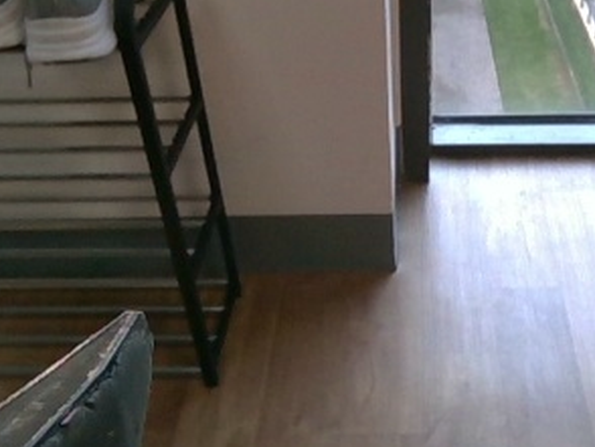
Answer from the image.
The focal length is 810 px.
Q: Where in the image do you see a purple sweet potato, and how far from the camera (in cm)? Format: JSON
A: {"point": null, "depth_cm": null}
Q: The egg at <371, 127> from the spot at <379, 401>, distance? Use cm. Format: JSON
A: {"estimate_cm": null}
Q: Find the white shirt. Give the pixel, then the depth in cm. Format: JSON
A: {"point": null, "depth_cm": null}
